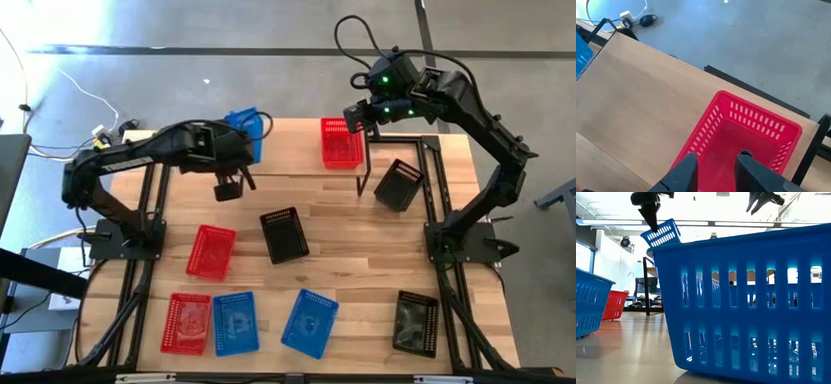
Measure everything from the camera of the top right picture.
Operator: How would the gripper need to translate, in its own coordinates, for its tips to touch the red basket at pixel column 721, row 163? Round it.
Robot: right by 1 inch, down by 4 inches, forward by 7 inches
